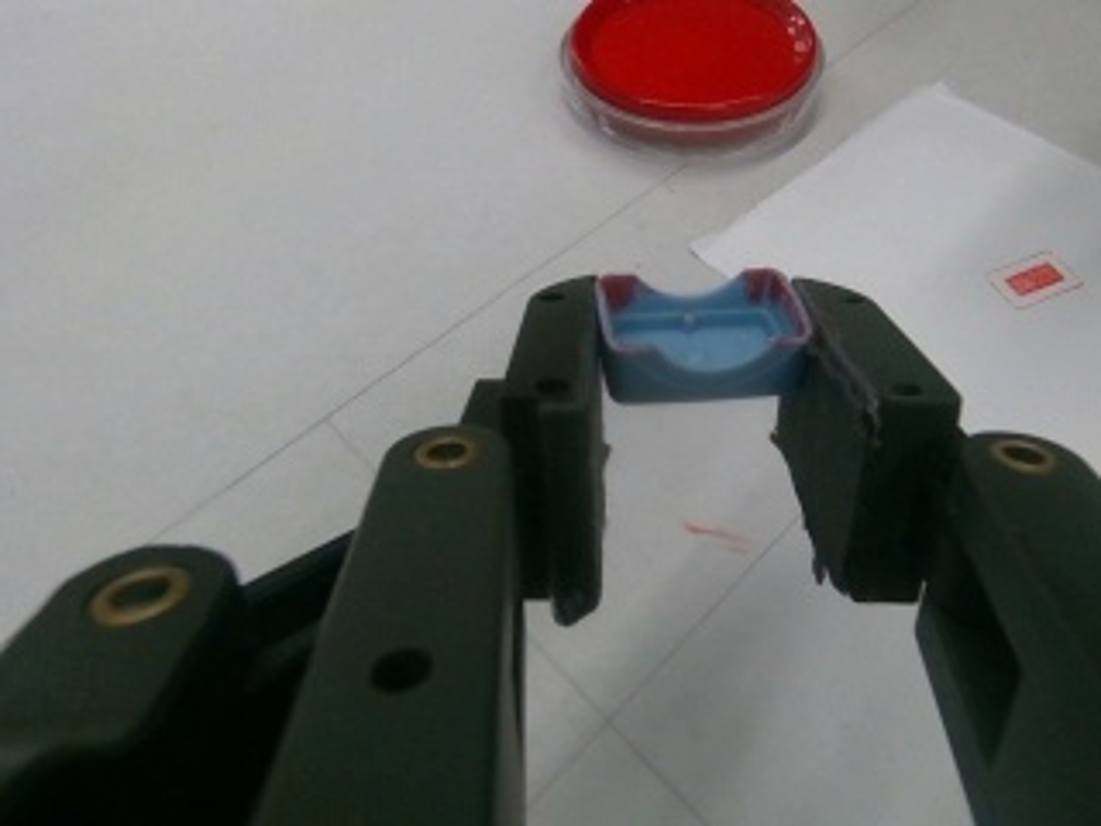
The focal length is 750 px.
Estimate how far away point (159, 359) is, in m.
0.179
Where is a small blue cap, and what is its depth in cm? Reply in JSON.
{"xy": [703, 339], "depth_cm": 8.6}
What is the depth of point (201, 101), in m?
0.235
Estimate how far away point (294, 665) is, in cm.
6.2
